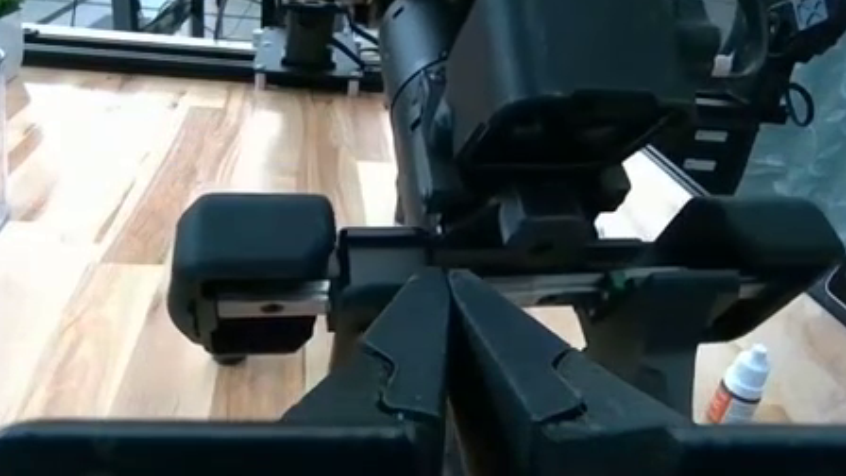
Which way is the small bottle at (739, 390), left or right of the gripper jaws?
right
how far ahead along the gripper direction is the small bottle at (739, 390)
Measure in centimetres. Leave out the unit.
15
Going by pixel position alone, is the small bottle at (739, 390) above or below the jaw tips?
below
